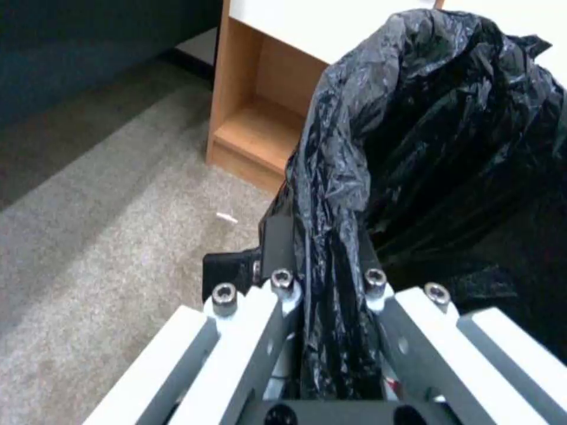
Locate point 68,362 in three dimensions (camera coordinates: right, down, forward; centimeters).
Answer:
(-28.7, 15.2, 38.0)

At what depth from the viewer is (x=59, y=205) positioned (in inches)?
20.82

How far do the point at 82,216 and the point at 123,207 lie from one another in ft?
0.225

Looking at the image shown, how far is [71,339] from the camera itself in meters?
0.399

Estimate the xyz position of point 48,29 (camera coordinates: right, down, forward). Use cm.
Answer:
(-29.9, -17.5, 36.4)

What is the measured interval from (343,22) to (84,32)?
425 mm

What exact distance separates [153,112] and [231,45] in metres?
0.313

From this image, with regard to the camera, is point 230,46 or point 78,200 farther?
point 230,46

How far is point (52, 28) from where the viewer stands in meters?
0.368

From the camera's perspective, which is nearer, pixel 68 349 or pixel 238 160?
pixel 68 349

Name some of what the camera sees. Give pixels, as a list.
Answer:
- black liner (436, 118)

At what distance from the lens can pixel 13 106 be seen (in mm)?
350

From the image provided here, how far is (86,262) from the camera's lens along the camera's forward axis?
476mm

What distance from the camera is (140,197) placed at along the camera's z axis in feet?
1.969

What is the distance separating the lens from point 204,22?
2.498ft

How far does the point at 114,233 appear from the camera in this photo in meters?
0.526

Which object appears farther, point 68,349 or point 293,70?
point 293,70

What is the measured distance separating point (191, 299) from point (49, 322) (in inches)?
7.67
